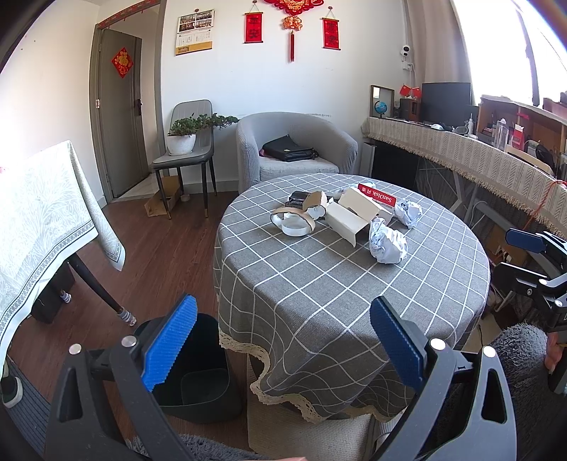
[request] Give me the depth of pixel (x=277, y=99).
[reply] 4.9 feet
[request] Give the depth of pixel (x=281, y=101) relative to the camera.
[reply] 4.9 feet
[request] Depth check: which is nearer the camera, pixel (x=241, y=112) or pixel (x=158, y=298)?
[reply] Pixel (x=158, y=298)
